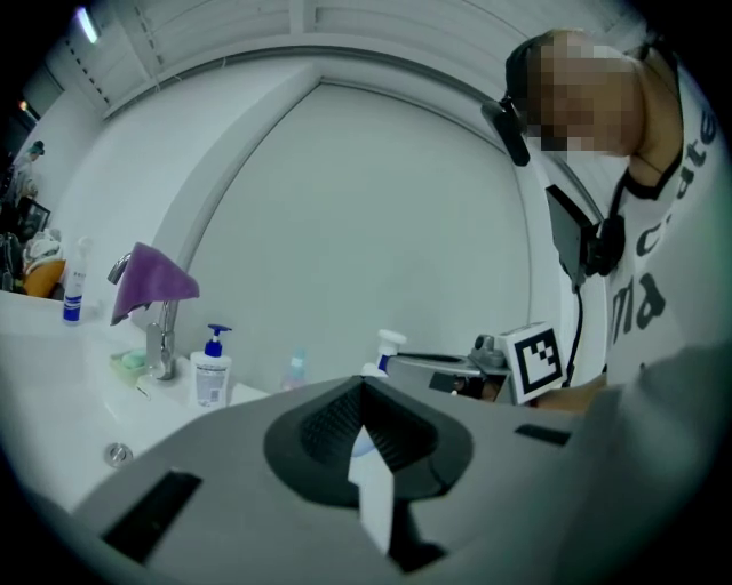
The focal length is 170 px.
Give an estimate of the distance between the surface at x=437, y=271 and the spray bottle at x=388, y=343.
approx. 52.7 centimeters
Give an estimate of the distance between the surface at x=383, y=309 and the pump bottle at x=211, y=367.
approx. 48.9 centimeters
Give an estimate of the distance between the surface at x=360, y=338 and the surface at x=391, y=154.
approx. 83.8 centimeters
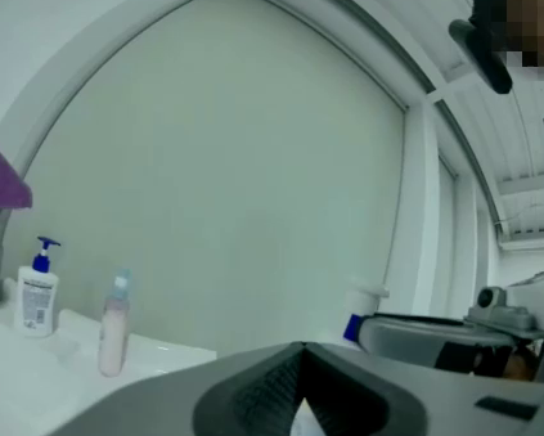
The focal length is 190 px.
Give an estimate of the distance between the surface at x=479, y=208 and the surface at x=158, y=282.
approx. 326.9 centimeters
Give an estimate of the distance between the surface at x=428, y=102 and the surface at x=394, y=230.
approx. 121.1 centimeters
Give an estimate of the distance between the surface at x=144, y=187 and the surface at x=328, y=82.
approx. 101.8 centimeters
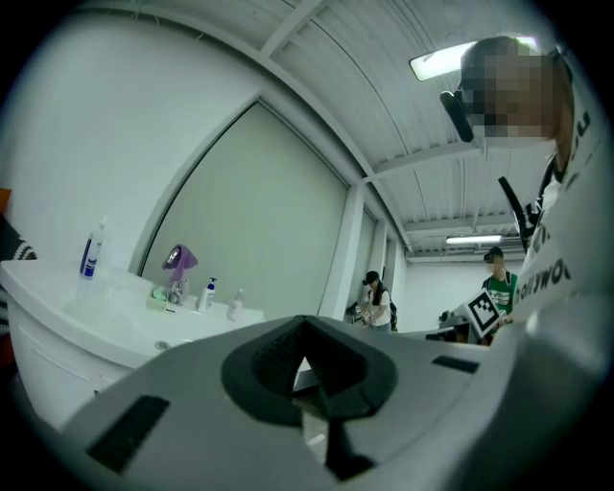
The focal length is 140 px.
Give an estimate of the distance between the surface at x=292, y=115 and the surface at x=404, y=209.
approx. 249.2 centimeters
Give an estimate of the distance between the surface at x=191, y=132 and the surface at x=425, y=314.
approx. 496.6 centimeters
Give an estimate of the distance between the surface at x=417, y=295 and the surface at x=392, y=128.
approx. 385.8 centimeters
